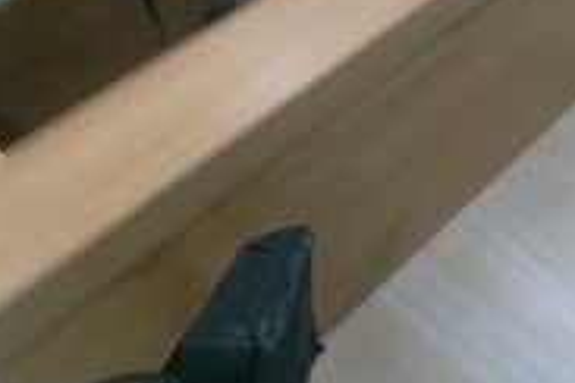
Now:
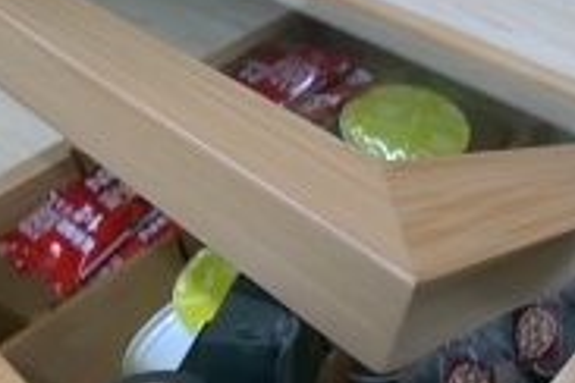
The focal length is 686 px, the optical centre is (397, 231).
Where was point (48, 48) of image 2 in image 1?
out of view
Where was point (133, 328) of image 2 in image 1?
out of view
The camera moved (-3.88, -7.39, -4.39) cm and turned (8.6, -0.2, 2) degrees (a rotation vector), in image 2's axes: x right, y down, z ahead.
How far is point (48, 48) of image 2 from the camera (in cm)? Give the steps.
Same point in image 1: out of view, so can't triangulate
Depth by eye: about 10.0 cm
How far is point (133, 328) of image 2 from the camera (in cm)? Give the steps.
Same point in image 1: out of view, so can't triangulate
Depth by eye: about 24.5 cm
